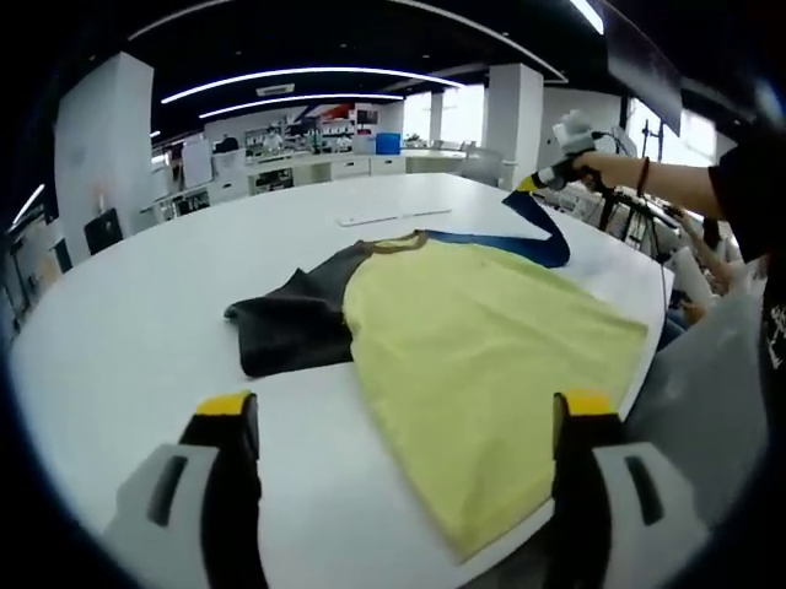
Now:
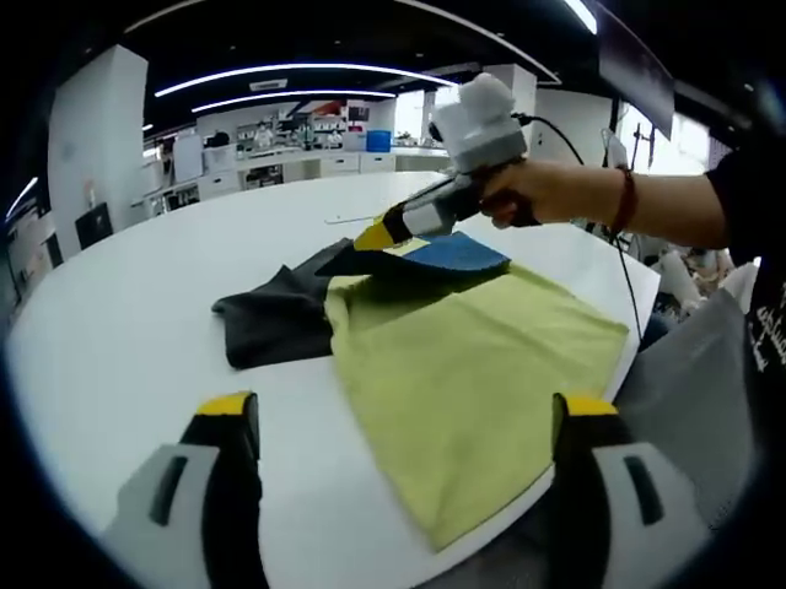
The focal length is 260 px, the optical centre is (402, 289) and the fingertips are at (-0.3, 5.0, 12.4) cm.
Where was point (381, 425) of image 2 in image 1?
[402, 430]
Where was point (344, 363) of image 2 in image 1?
[364, 369]
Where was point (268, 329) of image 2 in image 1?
[284, 335]
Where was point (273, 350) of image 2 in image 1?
[290, 357]
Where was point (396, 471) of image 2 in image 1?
[417, 476]
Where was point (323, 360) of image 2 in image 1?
[343, 366]
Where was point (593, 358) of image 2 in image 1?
[613, 359]
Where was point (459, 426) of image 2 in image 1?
[483, 429]
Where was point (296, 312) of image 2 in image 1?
[314, 317]
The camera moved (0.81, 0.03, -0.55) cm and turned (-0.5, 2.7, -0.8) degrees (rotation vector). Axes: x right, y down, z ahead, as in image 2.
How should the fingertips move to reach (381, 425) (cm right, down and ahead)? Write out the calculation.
Match in image 1: (402, 430)
Lens distortion: small
Corrected for the turn = (402, 430) rotated by (0.5, -2.7, 0.8) degrees = (388, 427)
Disparity in x = 388 − 381 = 7 px, too small to triangulate
Depth ≈ 18.5 cm
Right of the camera ≈ -1.7 cm
Down from the camera ≈ 10.7 cm
From the fingertips = (right, down, depth) − fingertips = (-1.7, 10.7, 18.5) − (-0.3, 5.0, 12.4) = (-1.4, 5.7, 6.1) cm
Between the fingers? no
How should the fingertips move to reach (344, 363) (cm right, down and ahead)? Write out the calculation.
Match in image 1: (364, 369)
Lens distortion: small
Corrected for the turn = (364, 369) rotated by (0.5, -2.7, 0.8) degrees = (350, 367)
Disparity in x = 350 − 344 = 6 px, too small to triangulate
Depth ≈ 23.6 cm
Right of the camera ≈ -5.6 cm
Down from the camera ≈ 7.1 cm
From the fingertips = (right, down, depth) − fingertips = (-5.6, 7.1, 23.6) − (-0.3, 5.0, 12.4) = (-5.3, 2.1, 11.2) cm
Between the fingers? no
